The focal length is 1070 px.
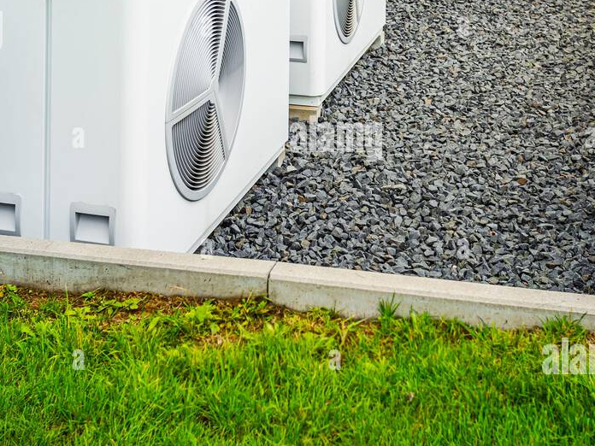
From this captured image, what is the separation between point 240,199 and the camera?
495 cm

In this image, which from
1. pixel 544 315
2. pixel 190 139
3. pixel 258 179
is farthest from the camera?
pixel 258 179

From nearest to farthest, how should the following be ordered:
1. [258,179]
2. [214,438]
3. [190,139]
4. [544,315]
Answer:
[214,438], [544,315], [190,139], [258,179]

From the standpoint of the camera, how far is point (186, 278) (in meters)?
3.55

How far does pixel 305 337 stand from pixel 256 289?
1.10ft

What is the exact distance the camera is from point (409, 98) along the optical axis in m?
6.66

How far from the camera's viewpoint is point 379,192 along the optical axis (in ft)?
17.2

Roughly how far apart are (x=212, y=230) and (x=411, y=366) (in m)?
1.70

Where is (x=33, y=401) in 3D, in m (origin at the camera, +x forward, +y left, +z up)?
(2.96, 0.71, -0.48)

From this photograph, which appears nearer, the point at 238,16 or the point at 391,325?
the point at 391,325

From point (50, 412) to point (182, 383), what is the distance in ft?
1.23

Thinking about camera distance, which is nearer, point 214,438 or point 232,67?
point 214,438

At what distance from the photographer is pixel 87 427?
9.27ft

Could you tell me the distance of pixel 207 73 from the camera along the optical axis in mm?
4264

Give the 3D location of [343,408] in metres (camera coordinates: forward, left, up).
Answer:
(2.92, -0.12, -0.50)

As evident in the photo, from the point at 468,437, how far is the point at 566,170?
306 cm

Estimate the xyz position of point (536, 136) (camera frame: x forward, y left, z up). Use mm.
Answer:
(6018, -1352, 490)

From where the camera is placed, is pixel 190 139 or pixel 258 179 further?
pixel 258 179

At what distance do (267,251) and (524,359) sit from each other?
1.78 m

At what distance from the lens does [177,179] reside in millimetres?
4086

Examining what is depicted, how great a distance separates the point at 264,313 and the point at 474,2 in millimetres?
6150

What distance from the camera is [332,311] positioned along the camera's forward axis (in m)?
3.46

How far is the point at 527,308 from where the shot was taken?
10.9ft
